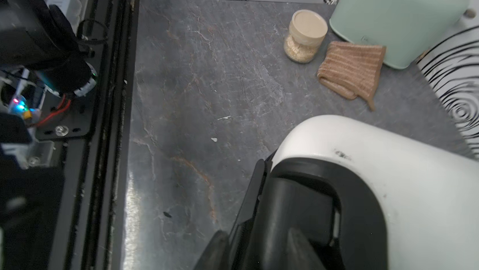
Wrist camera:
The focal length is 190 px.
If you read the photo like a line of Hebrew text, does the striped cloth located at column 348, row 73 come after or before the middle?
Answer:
Before.
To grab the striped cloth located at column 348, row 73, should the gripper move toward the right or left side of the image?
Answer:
Right.
